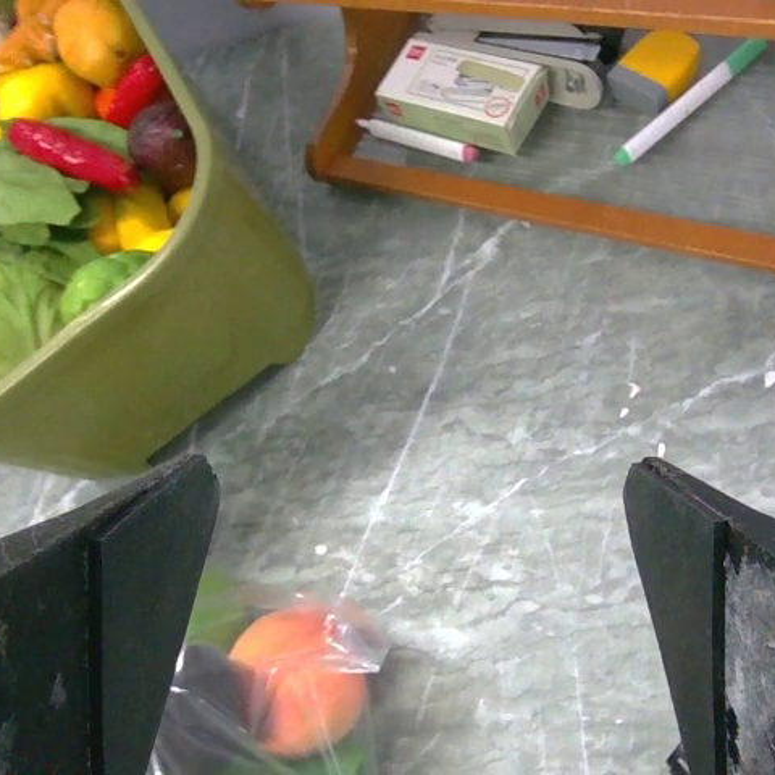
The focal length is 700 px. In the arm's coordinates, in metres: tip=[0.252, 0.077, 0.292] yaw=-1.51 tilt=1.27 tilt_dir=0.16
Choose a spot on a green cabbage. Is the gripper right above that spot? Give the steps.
Green cabbage: pixel (2, 302)
Where the gripper would land: (598, 593)
Offset right in the image ≈ -0.367 m
Offset up in the image ≈ 0.189 m
Image right, in the arm's axes = (cos(yaw), sin(yaw)) = (cos(-1.51), sin(-1.51)) = (0.061, -0.998)
Image up, in the arm's axes = (-sin(yaw), cos(yaw)) = (0.998, 0.061)
Move = offset right · image right + offset up · image up = -0.367 · (0.061, -0.998) + 0.189 · (0.998, 0.061) = (0.166, 0.378) m
Target = tip + move = (0.252, 0.077) + (0.166, 0.378) = (0.418, 0.455) m
Length of the move = √(0.166² + 0.378²) = 0.413 m
Lined up (within 0.02 m)? 0.413 ≥ 0.02, so no
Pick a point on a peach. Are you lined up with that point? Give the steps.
Peach: pixel (305, 703)
Where the gripper would land: (598, 593)
Offset right in the image ≈ -0.149 m
Offset up in the image ≈ -0.057 m
Image right, in the arm's axes = (cos(yaw), sin(yaw)) = (cos(-1.51), sin(-1.51)) = (0.061, -0.998)
Image up, in the arm's axes = (-sin(yaw), cos(yaw)) = (0.998, 0.061)
Move = offset right · image right + offset up · image up = -0.149 · (0.061, -0.998) + (-0.057) · (0.998, 0.061) = (-0.066, 0.145) m
Target = tip + move = (0.252, 0.077) + (-0.066, 0.145) = (0.186, 0.222) m
Length of the move = √((-0.066)² + 0.145²) = 0.159 m
Lined up (within 0.02 m)? 0.159 ≥ 0.02, so no
